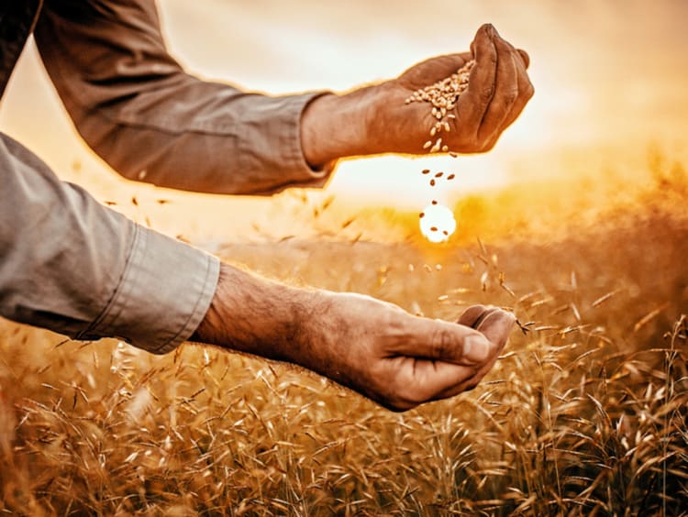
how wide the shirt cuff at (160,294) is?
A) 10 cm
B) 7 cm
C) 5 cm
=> A
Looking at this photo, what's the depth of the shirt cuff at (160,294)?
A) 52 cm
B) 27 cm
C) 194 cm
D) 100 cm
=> D
